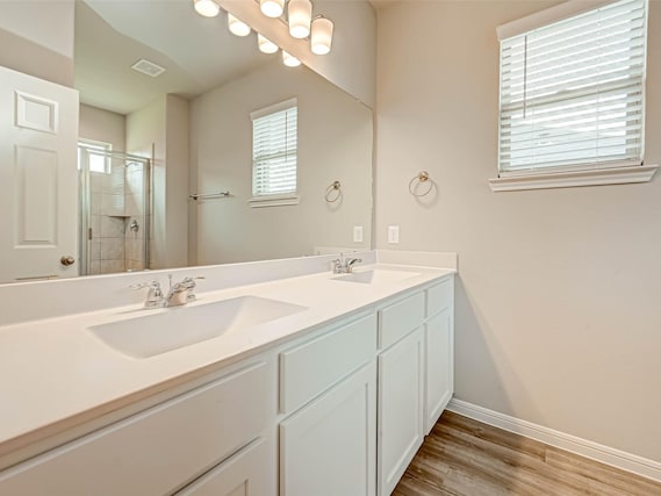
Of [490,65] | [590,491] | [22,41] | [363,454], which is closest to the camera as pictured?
[22,41]

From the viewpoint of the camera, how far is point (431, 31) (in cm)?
204

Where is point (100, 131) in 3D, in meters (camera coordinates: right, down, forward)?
(-0.66, -0.33, 0.91)

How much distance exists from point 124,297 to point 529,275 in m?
1.87

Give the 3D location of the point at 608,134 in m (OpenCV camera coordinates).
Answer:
(1.28, -0.53, 1.57)

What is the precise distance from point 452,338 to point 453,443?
1.77 ft

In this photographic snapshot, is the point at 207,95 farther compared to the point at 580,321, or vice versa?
the point at 580,321

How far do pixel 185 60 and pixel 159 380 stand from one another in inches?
44.8

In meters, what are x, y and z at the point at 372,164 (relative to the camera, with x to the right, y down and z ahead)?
(0.28, -0.57, 2.25)

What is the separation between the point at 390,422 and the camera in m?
1.24

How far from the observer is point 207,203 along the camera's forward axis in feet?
4.13

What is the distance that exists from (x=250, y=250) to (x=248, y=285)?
16 centimetres

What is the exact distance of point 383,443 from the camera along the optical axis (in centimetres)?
119

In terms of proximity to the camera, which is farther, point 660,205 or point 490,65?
point 490,65

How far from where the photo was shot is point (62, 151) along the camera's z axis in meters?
0.84

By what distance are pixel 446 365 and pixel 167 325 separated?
5.01 ft

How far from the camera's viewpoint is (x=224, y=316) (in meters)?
1.10

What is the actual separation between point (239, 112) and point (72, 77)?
614mm

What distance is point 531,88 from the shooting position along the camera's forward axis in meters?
1.75

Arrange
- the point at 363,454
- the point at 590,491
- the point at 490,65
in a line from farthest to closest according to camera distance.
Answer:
the point at 490,65 → the point at 590,491 → the point at 363,454

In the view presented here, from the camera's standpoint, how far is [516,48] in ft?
5.87

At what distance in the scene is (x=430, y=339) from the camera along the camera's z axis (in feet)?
5.34

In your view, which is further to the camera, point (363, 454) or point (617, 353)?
point (617, 353)
